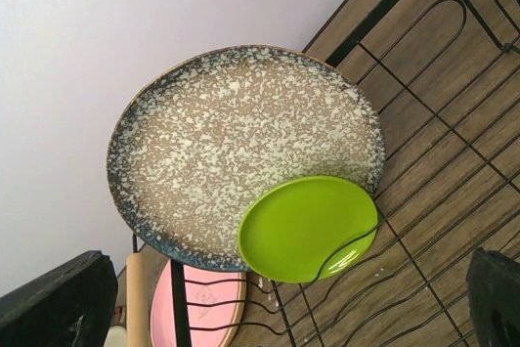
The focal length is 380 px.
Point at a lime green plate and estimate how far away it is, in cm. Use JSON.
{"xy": [309, 215], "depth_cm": 40.8}
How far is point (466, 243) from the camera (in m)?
0.360
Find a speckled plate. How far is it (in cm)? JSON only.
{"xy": [245, 119], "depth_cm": 36.3}
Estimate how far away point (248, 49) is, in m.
0.314
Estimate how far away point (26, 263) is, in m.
0.774
